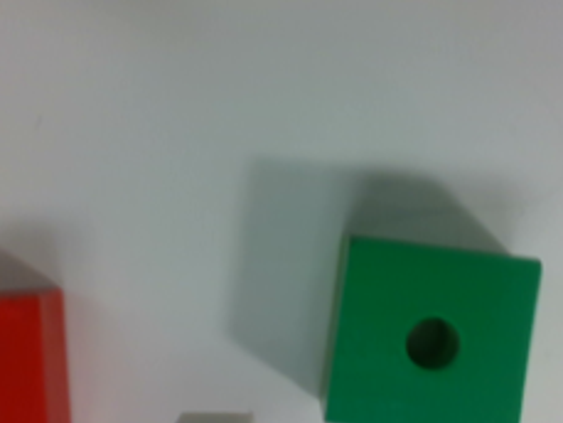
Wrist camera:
| point [421, 215] depth | 26 centimeters |
| point [227, 286] distance from lens | 26 centimeters |
| point [468, 323] depth estimate | 23 centimeters |
| distance camera to point [92, 40] | 26 centimeters |
| lens-to-point [456, 138] distance | 26 centimeters |
